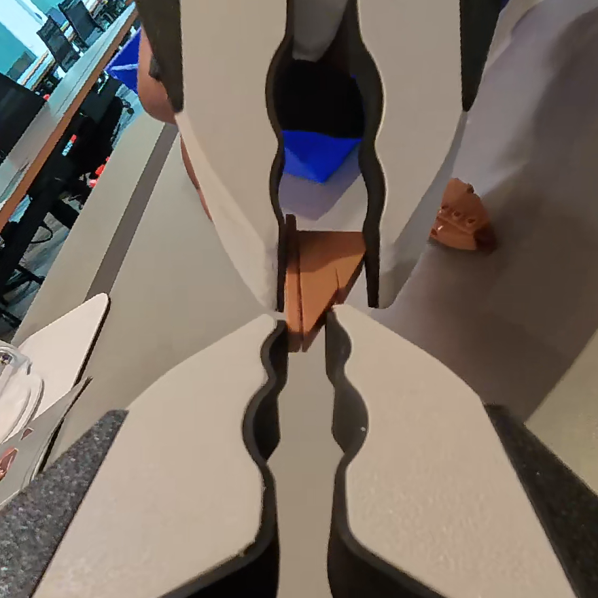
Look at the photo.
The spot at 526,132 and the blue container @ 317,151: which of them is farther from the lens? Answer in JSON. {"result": "blue container @ 317,151"}
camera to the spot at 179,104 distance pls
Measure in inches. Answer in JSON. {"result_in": 5.6}
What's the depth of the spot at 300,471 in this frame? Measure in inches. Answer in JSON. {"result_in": 8.5}
